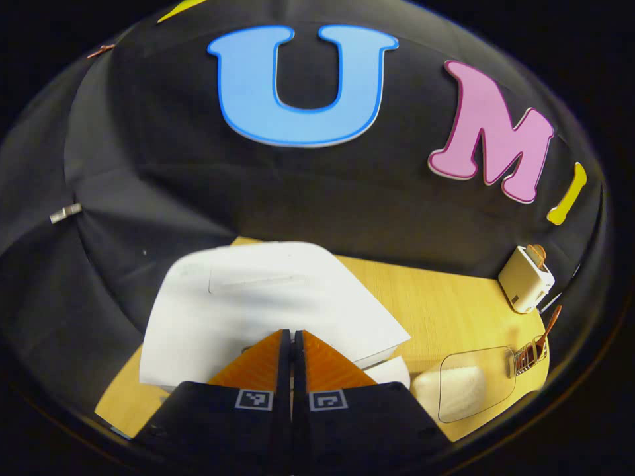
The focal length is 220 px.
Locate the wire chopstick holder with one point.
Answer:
(525, 357)

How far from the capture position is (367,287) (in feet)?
1.61

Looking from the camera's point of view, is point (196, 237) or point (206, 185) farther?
point (196, 237)

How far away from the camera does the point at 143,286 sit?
0.50 meters

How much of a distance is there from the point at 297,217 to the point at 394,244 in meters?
0.25

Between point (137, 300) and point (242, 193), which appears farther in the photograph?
point (137, 300)

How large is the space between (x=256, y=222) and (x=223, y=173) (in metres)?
0.16

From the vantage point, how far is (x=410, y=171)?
1.117 ft

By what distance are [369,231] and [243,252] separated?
11.46 inches

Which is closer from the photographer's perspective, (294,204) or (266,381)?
(266,381)

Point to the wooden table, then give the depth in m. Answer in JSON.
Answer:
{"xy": [439, 311], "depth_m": 0.431}

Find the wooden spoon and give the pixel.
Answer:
[551, 322]

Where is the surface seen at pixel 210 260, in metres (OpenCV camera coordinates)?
(-0.155, 0.036, 0.278)

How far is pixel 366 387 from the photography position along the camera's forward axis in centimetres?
6.5

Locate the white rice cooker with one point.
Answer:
(260, 304)

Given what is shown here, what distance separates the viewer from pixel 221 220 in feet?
1.66

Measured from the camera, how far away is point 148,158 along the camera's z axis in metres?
0.35

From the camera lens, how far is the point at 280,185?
0.40m

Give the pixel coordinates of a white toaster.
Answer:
[525,281]

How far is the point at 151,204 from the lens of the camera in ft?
1.44

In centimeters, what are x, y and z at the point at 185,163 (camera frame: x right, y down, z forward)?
(-28.0, -18.8, 36.9)
